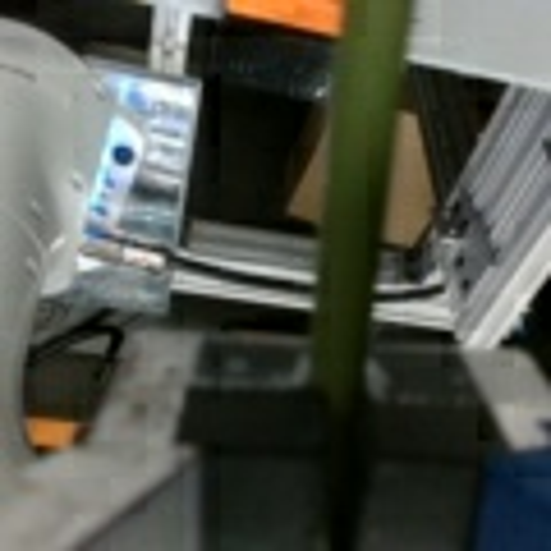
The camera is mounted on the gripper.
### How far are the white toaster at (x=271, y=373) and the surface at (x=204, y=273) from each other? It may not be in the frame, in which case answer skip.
skip

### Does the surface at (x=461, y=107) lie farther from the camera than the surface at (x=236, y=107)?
No.

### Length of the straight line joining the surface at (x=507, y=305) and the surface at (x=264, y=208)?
1.198 m.

